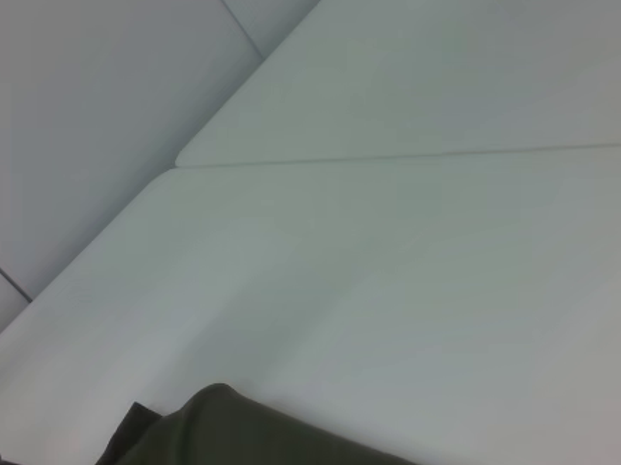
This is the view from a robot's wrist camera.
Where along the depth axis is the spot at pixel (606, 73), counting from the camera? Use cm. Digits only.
55.3
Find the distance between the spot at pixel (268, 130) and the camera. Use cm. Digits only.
83.1
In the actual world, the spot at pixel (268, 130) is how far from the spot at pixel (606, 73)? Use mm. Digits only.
360
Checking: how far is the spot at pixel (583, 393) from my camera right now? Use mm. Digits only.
376
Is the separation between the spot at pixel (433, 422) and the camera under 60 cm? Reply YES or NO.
YES.
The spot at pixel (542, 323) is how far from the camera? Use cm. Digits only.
42.1
